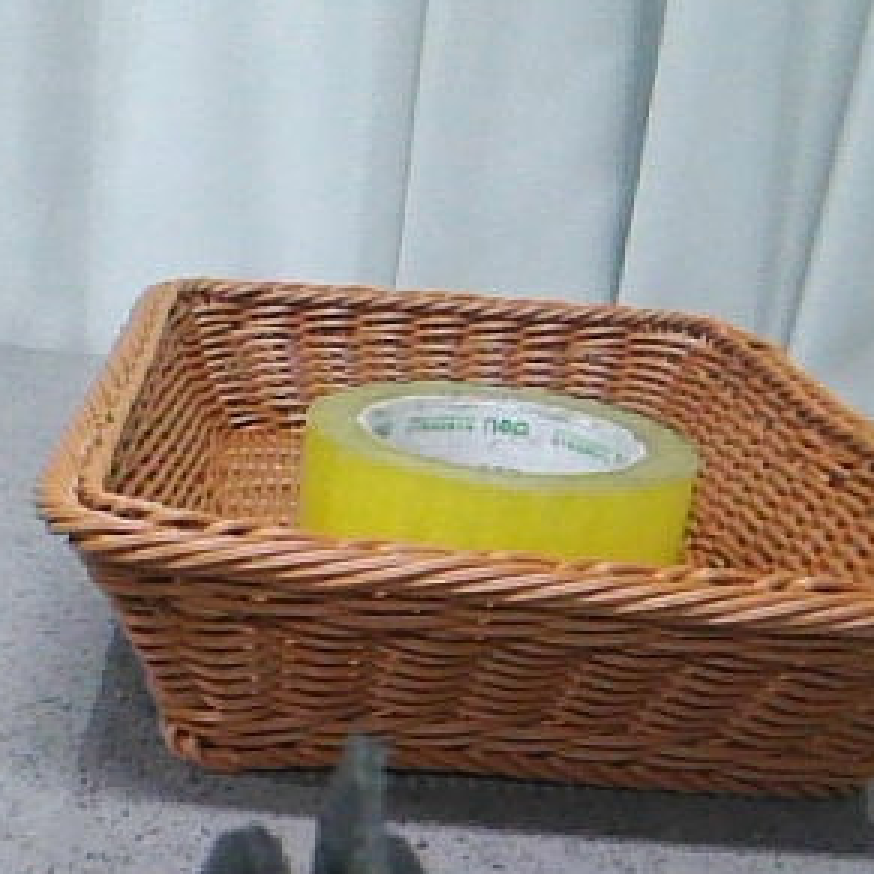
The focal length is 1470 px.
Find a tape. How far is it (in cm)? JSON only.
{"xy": [527, 482], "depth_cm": 37.3}
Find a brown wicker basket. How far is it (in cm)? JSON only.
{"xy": [854, 596], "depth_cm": 31.2}
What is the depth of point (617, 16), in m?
0.723
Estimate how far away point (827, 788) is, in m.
0.362
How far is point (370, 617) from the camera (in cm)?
31.1
